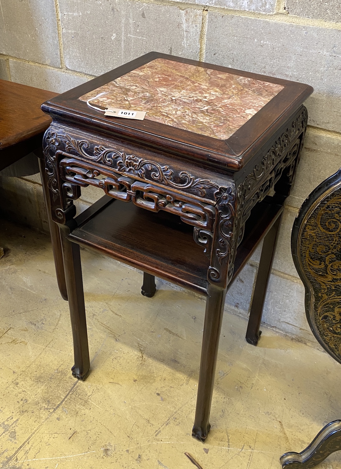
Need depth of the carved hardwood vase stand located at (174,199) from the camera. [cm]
129.9 cm.

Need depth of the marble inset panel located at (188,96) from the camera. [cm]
141.1 cm.

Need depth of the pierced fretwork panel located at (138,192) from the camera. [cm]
136.4 cm.

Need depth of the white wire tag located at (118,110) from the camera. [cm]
133.0 cm.

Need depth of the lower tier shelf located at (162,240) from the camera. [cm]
150.2 cm.

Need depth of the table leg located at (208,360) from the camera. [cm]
148.2 cm.

